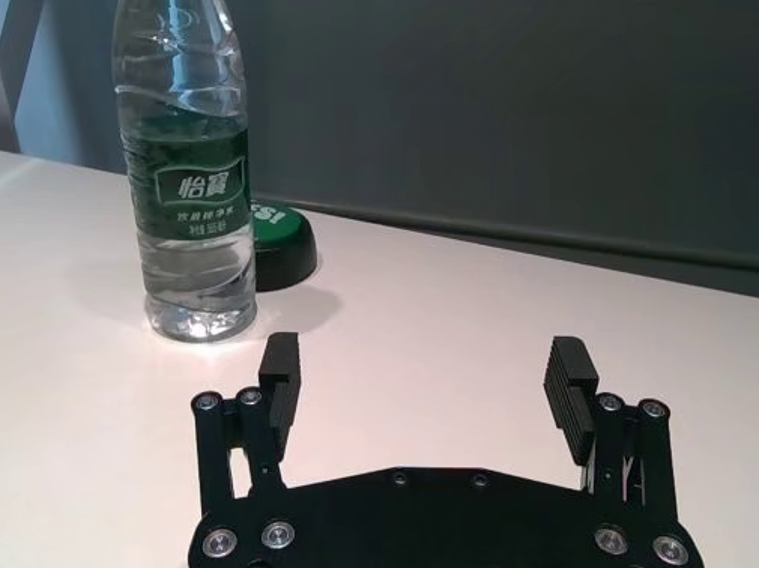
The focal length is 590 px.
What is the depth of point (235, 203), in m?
0.30
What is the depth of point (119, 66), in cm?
25.6
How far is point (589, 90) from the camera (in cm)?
69.7
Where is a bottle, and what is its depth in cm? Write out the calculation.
Location: (179, 77)
Edges: (120, 132), (245, 116)
Size in the image = √((245 − 120)² + (132 − 116)²) = 126 px
True size ≈ 5.7 cm
Distance = focal length × true size ÷ size in the image = 590 × 5.7 ÷ 126 = 26.7 cm
